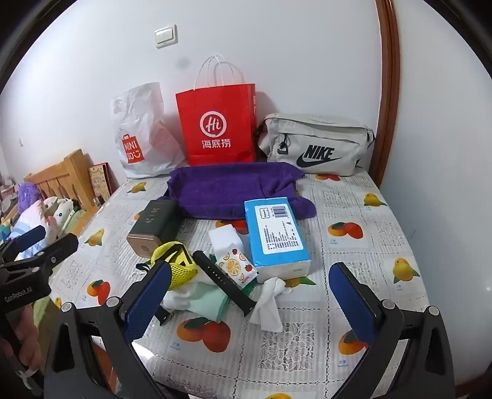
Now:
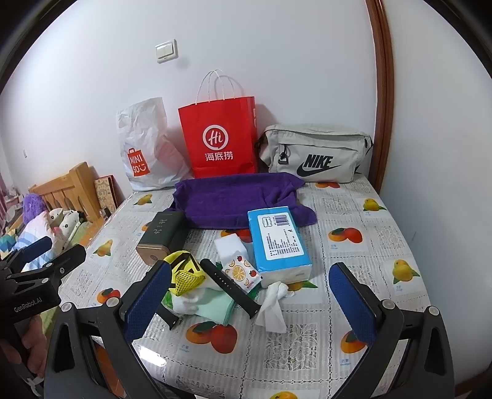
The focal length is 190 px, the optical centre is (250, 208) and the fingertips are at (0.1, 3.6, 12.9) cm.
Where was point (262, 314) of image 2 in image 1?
[257, 312]
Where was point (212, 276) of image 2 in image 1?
[205, 269]
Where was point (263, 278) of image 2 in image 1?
[260, 273]
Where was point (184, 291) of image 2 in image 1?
[175, 285]
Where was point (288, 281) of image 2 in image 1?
[286, 276]
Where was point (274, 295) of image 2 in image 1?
[270, 291]
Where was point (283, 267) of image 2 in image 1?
[280, 262]
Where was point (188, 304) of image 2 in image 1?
[179, 299]
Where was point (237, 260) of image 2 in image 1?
[232, 253]
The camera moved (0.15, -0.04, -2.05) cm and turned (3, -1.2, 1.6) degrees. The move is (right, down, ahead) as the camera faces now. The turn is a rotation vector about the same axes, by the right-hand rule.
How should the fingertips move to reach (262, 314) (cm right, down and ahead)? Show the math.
Match in image 1: (257, 312)
Lens distortion: too large to triangulate
Depth ≈ 25.6 cm
Right of the camera ≈ 1.8 cm
Down from the camera ≈ 16.2 cm
From the fingertips = (right, down, depth) − fingertips = (1.8, 16.2, 25.6) − (0.1, 3.6, 12.9) = (1.7, 12.6, 12.7) cm
Would the fingertips close on that exact spot? no
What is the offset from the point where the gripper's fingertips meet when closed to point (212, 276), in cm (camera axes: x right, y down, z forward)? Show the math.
Match in image 1: (205, 269)
Lens distortion: small
Corrected for the turn = (205, 269) rotated by (-3, 1.2, -1.6) degrees = (210, 281)
Parallax in y = 281 − 276 = 5 px, too small to triangulate
Depth ≈ 30.9 cm
Right of the camera ≈ -6.5 cm
Down from the camera ≈ 11.7 cm
From the fingertips = (right, down, depth) − fingertips = (-6.5, 11.7, 30.9) − (0.1, 3.6, 12.9) = (-6.6, 8.1, 18.0) cm
Would the fingertips close on that exact spot? no
